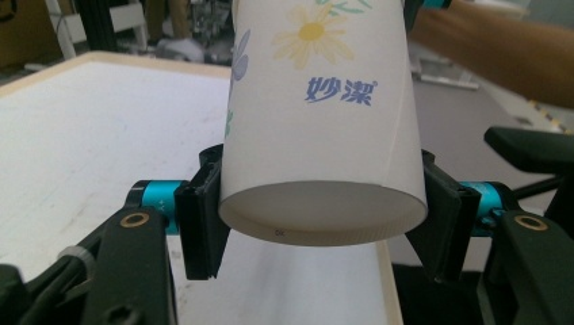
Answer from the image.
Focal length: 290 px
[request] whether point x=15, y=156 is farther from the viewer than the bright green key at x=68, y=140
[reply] I don't see the bright green key anywhere in the frame.
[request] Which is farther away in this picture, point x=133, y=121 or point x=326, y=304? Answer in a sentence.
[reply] Comparing point x=326, y=304 and point x=133, y=121, the more distant object is point x=133, y=121.
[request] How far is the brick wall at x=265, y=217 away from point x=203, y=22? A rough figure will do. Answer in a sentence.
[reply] This image doesn't seem to have a brick wall in it.
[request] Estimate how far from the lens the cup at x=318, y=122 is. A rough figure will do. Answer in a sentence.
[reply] The distance between the camera and the cup at x=318, y=122 comes out to 7 cm.
